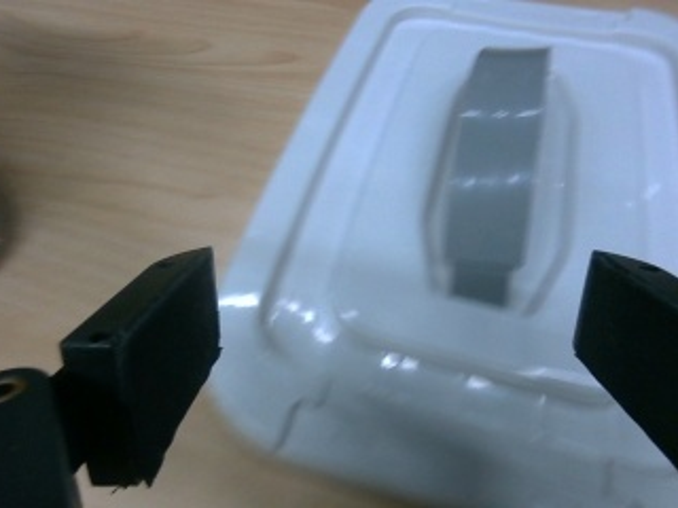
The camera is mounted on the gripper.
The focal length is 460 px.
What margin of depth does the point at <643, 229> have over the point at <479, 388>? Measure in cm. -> 2.7cm
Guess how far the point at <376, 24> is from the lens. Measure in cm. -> 24.6cm
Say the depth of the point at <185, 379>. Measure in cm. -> 7.8cm
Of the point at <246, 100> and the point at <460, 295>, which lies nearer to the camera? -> the point at <460, 295>
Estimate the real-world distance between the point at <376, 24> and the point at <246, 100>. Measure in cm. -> 8.5cm
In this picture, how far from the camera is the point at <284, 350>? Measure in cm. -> 14.5cm
